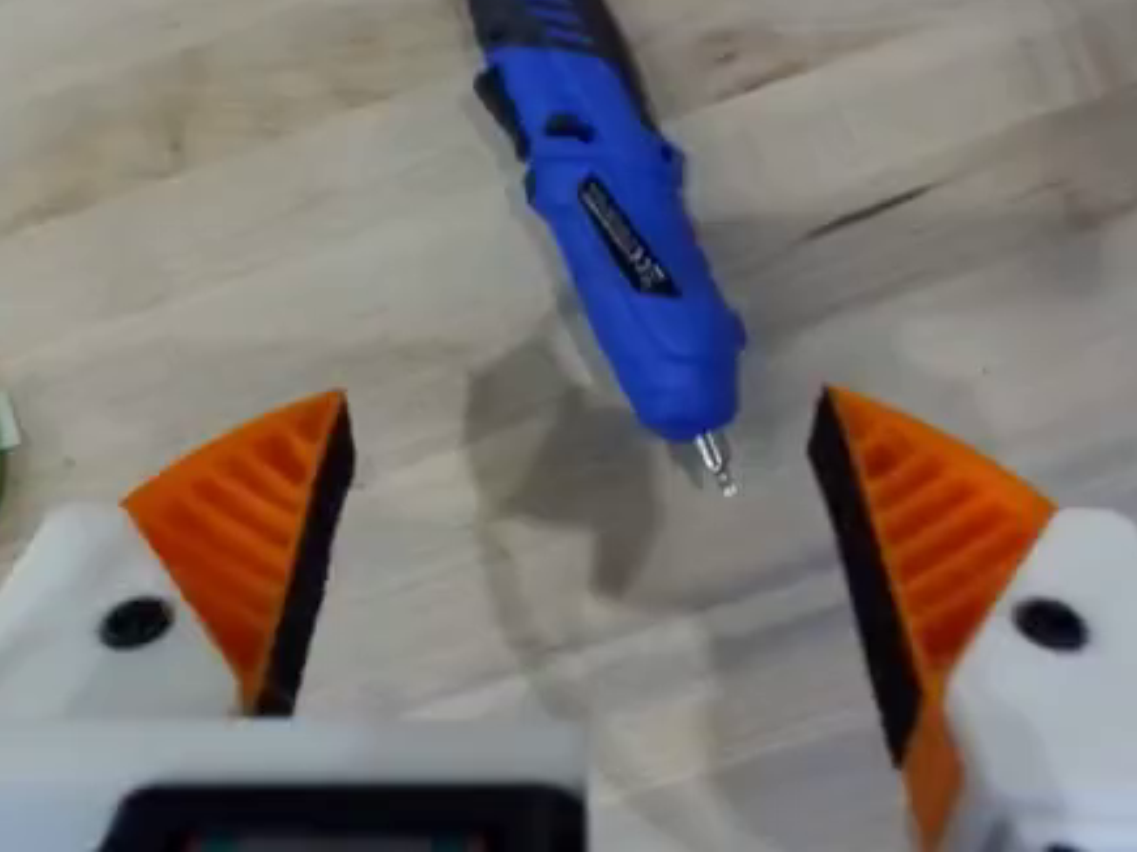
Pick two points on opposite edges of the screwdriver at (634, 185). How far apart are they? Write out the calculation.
Actual span ≈ 5.3 cm
Edge pixels: (550, 227), (684, 161)
Span in the image = sqrt((684 - 550)^2 + (227 - 161)^2) = 149 px
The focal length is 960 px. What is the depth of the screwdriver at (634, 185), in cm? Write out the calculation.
Distance = focal length * actual span / span in the image = 960 * 5.3 / 149 = 34.1 cm
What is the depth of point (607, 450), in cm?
36.7
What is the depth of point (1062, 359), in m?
0.36
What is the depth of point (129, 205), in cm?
38.0
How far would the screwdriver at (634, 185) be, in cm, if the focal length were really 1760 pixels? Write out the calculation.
Distance = focal length * actual span / span in the image = 1760 * 5.3 / 149 = 62.6 cm
